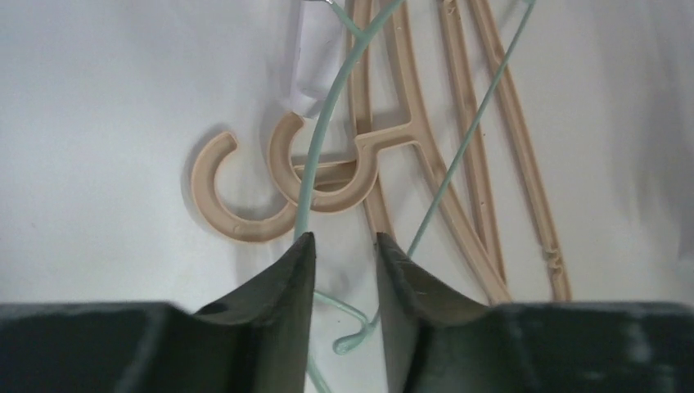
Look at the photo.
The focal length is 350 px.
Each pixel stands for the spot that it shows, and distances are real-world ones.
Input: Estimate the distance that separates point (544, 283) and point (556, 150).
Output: 126 mm
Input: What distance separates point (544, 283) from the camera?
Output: 314 mm
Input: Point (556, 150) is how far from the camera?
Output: 333 mm
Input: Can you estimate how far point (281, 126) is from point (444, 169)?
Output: 133 mm
